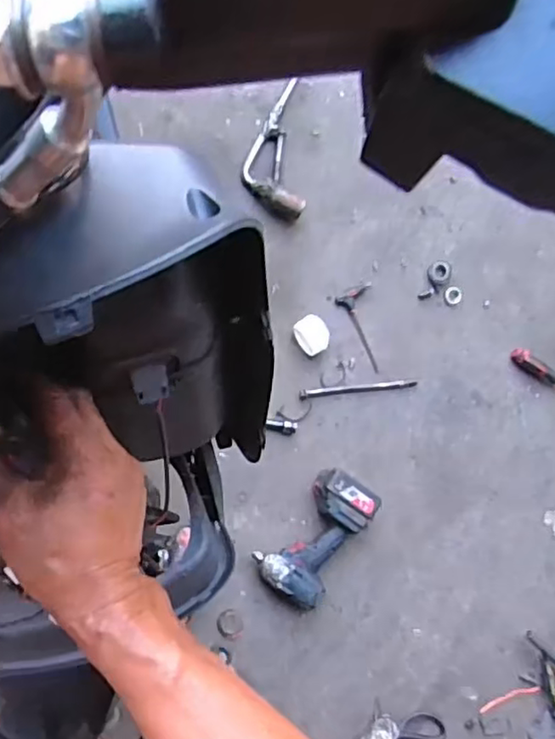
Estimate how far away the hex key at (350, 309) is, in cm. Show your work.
Endpoints: (364, 283), (375, 374)
Physical size ≈ 17.6 cm
Size in pixels = √((375 - 364)² + (374 - 283)²) = 92 px
Focal length ≈ 640 px
Depth = focal length × physical size / size in pixels = 640 × 17.6 / 92 = 122.4 cm
